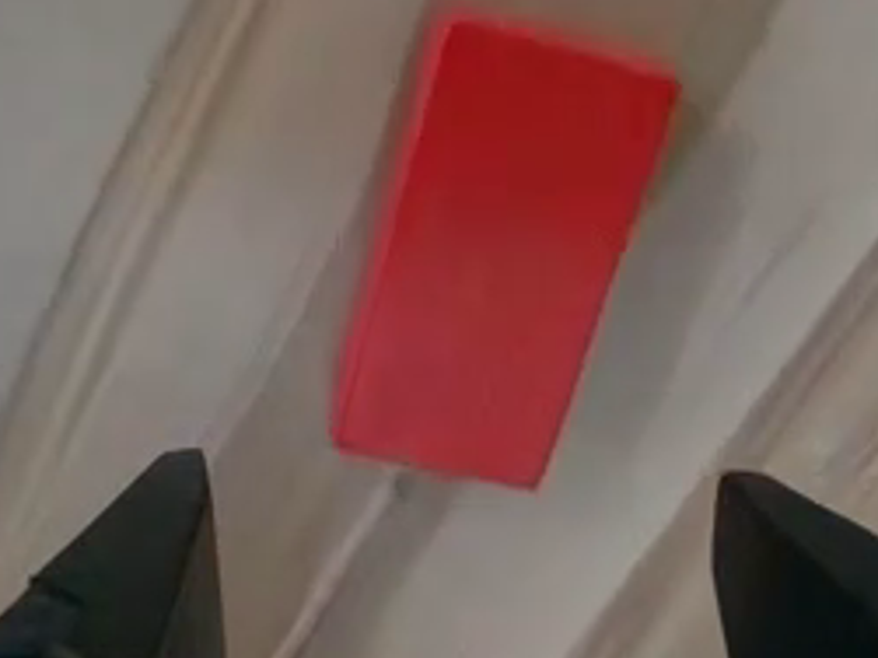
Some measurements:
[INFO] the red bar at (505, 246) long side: 0.062 meters.
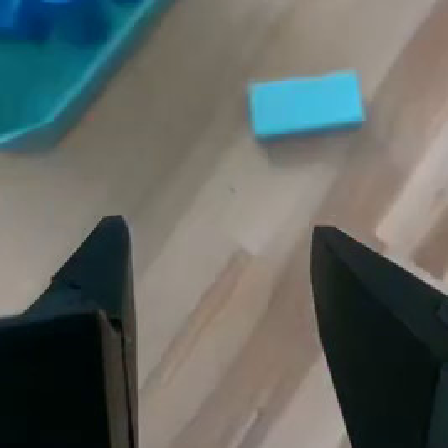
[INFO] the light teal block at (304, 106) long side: 0.062 meters.
